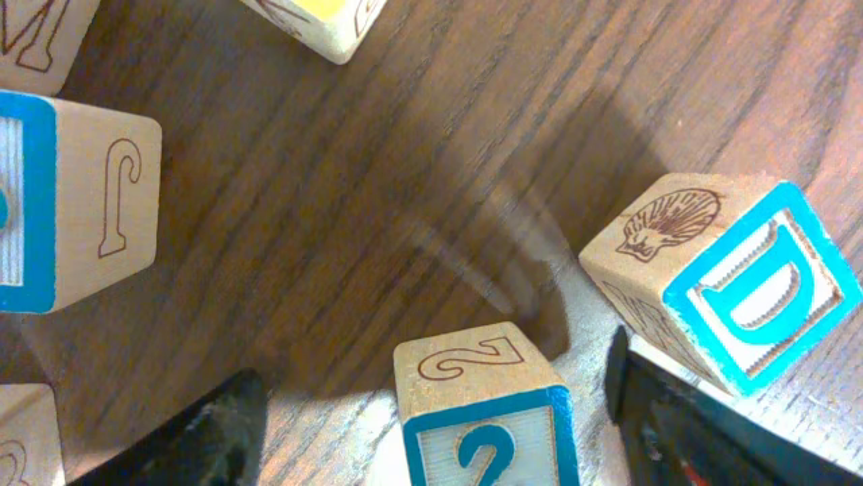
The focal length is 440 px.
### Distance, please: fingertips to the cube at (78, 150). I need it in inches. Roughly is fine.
The gap from the gripper tips to the cube at (78, 150) is around 3 in.

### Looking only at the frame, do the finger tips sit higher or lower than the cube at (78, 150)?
In the frame, the finger tips appear lower than the cube at (78, 150).

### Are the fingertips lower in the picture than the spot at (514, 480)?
No.

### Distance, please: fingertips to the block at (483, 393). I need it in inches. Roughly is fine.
The gap from the gripper tips to the block at (483, 393) is around 1 in.

